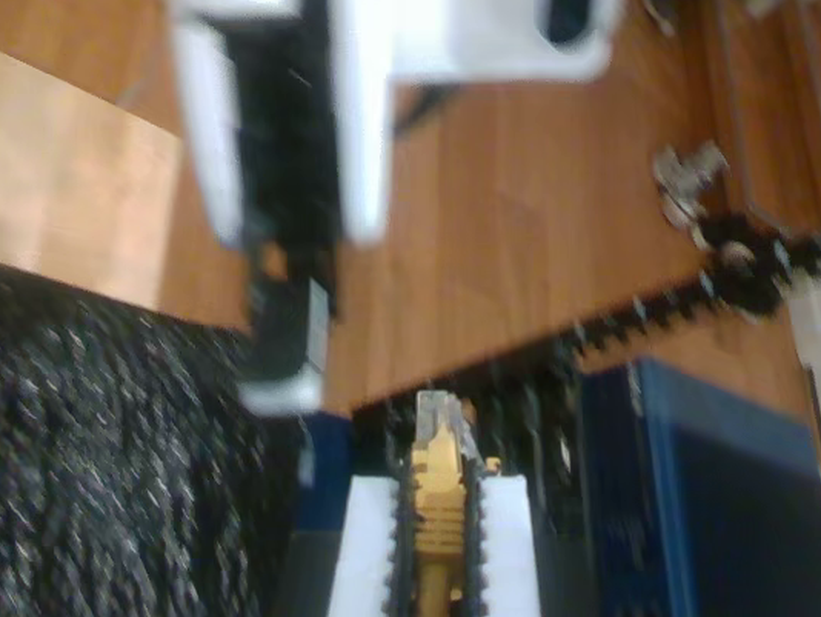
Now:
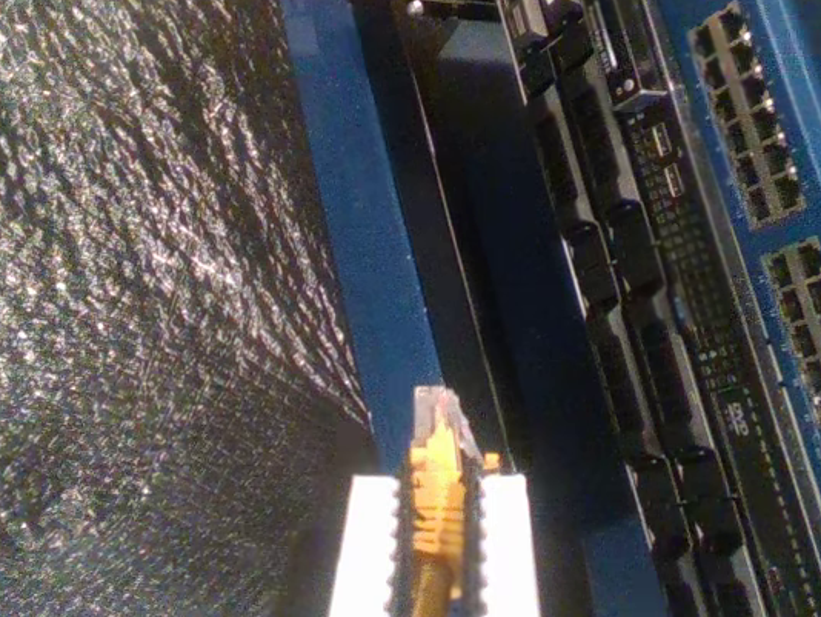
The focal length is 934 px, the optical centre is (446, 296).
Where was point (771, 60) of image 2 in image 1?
out of view
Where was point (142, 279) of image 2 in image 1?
out of view
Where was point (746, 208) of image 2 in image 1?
out of view
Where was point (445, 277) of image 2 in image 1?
out of view
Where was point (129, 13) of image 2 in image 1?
[190, 457]
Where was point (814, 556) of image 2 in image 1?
out of view
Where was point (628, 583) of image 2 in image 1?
out of view
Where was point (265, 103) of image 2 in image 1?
[268, 545]
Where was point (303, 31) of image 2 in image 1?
[306, 466]
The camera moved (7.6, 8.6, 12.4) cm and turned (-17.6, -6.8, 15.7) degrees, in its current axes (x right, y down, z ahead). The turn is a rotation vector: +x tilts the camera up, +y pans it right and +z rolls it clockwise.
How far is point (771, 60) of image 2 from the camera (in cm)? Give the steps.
Same point in image 1: out of view, so can't triangulate
Estimated depth: about 36.9 cm
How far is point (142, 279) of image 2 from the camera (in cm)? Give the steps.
Same point in image 1: out of view, so can't triangulate
Estimated depth: about 43.3 cm
